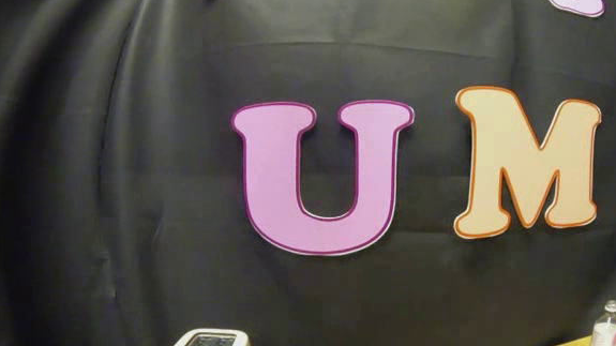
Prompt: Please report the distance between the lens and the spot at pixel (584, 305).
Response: Approximately 53.1 cm.

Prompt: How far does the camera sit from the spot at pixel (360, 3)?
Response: Approximately 58.6 cm.

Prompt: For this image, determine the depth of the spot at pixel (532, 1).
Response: Approximately 54.3 cm.

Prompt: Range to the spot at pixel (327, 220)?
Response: Approximately 57.3 cm.

